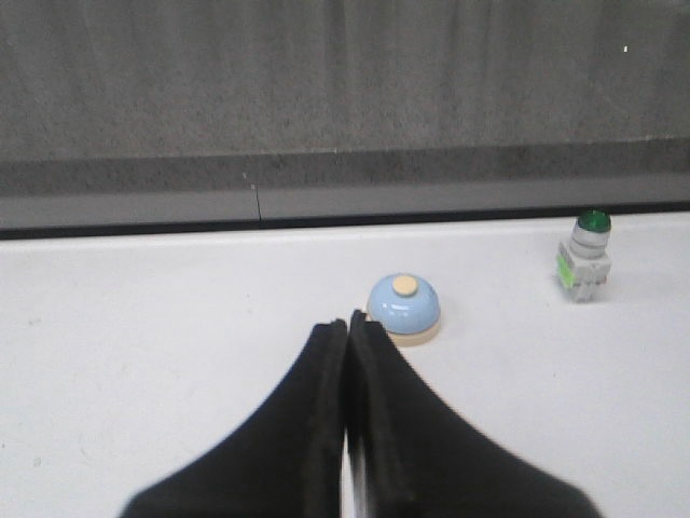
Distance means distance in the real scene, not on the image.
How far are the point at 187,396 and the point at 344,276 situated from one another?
17.3cm

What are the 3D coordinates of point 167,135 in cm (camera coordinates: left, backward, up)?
(17.4, -51.7, 9.7)

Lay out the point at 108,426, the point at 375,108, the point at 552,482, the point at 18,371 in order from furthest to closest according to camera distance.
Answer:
the point at 375,108 > the point at 18,371 > the point at 108,426 > the point at 552,482

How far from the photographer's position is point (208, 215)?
546 millimetres

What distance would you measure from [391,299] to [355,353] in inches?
12.45

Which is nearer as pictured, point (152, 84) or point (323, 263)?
point (323, 263)

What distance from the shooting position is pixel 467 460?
0.07 metres

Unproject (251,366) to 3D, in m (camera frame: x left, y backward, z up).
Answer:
(0.074, -0.414, -0.103)

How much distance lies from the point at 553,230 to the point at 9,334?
50.8cm

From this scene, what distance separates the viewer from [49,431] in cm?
37.3

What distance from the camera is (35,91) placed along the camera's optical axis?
61.5 centimetres

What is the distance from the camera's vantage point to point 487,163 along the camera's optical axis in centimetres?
50.1

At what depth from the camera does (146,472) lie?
349 mm

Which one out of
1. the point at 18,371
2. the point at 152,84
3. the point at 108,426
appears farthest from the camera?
the point at 152,84

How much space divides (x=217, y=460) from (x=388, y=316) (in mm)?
358

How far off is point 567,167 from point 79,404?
18.21 inches

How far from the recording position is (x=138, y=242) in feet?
1.77

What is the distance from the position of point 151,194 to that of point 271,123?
0.450ft

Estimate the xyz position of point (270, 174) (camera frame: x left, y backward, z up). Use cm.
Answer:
(7.2, -50.3, 5.8)

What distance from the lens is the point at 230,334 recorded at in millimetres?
441

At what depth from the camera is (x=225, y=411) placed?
0.38 metres

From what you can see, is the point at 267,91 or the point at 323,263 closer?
the point at 323,263

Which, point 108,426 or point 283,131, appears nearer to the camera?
point 108,426
